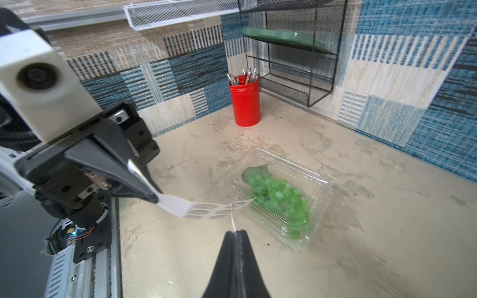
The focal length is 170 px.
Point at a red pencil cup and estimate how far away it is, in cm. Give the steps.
Position in the image: (246, 94)
Edges: (232, 103), (259, 98)
Size in the image = √((259 - 232)² + (103 - 98)²) = 27 px
True size ≈ 10.0 cm
Distance = focal length · true size / size in the image = 170 · 10.0 / 27 = 63.0 cm
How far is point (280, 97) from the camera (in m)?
0.821
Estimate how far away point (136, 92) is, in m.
0.642
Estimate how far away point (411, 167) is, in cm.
41.8
